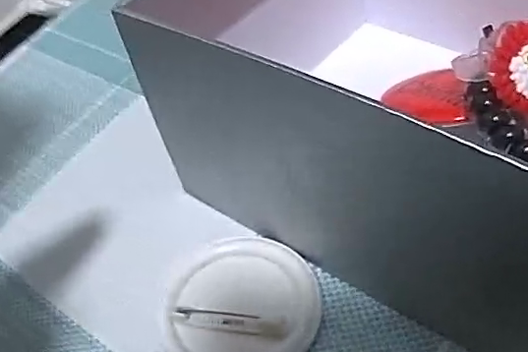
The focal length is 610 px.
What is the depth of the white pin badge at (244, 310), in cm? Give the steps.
Actual span ≈ 4.1 cm
Opposite edges: (160, 314), (323, 308)
Span in pixels = √((323 − 160)² + (314 − 308)²) = 163 px
Depth = focal length × actual span ÷ span in pixels = 610 × 4.1 ÷ 163 = 15.3 cm
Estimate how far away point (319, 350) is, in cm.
13.8
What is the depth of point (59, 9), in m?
0.940
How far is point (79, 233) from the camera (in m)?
0.167
